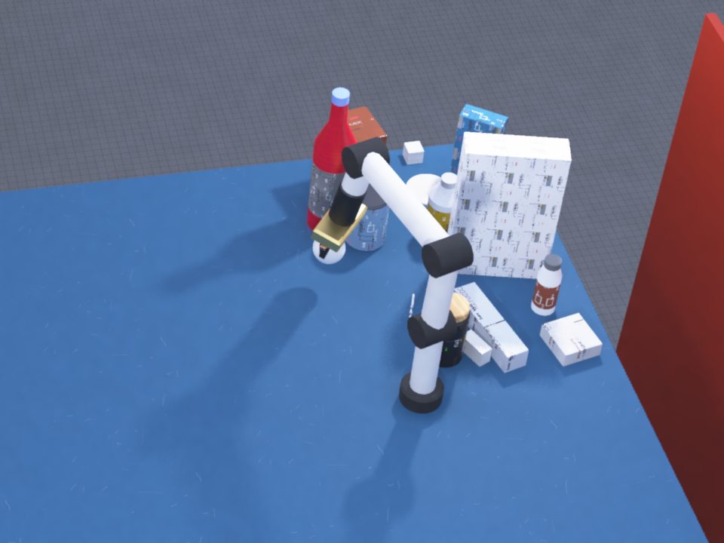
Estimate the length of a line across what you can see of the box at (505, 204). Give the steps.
True size: about 18.8 cm
Endpoints: (454, 196), (559, 214)
Size in pixels = sqrt((559 - 454)^2 + (214 - 196)^2) = 107 px
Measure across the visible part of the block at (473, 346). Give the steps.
True size: about 5.4 cm
Endpoints: (465, 339), (489, 360)
Size in pixels = sqrt((489 - 465)^2 + (360 - 339)^2) = 32 px
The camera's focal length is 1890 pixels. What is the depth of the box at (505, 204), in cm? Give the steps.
Distance = focal length * true size / size in pixels = 1890 * 18.8 / 107 = 332.1 cm
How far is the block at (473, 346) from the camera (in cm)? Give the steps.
Distance = focal length * true size / size in pixels = 1890 * 5.4 / 32 = 318.9 cm
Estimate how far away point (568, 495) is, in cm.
304.9
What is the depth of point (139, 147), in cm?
491.2
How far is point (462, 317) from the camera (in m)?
3.147
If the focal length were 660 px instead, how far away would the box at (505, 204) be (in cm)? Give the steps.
Distance = focal length * true size / size in pixels = 660 * 18.8 / 107 = 116.0 cm
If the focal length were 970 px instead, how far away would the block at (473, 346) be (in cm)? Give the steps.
Distance = focal length * true size / size in pixels = 970 * 5.4 / 32 = 163.7 cm
